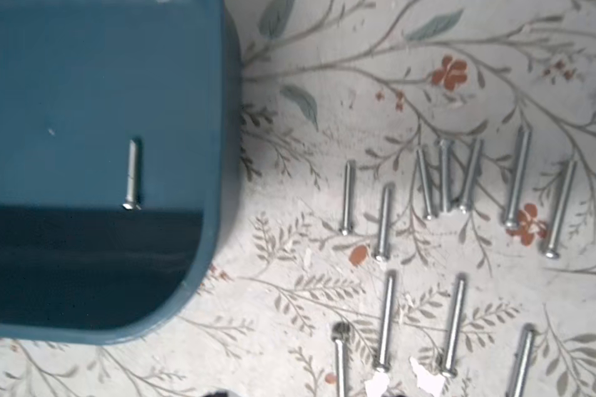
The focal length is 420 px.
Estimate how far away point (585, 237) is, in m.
0.196
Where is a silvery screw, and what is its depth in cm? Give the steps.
Pixel: (570, 170)
Endpoints: (550, 258), (569, 160)
Apparent span = √((569 − 550)² + (258 − 160)²) = 100 px
Physical span ≈ 4.3 cm
Depth = focal length × physical span ÷ apparent span = 420 × 4.3 ÷ 100 = 18.1 cm
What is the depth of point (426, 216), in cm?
20.2
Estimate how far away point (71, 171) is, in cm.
23.2
